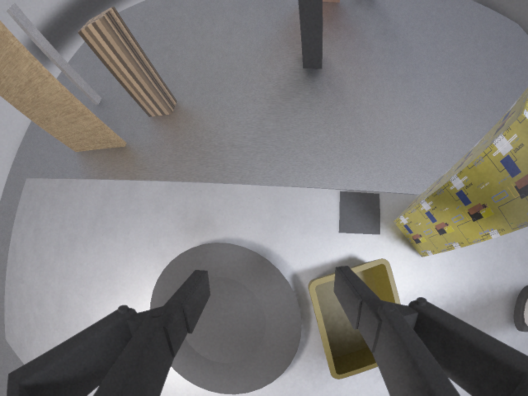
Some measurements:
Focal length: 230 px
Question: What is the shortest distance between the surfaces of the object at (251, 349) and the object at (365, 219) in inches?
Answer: 3.9

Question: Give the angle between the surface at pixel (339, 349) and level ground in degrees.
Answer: 0

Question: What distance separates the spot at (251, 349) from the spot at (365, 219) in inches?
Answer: 9.6

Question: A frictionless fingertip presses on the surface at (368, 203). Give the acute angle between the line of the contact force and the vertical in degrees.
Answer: 0

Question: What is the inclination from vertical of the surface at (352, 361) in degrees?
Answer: 0

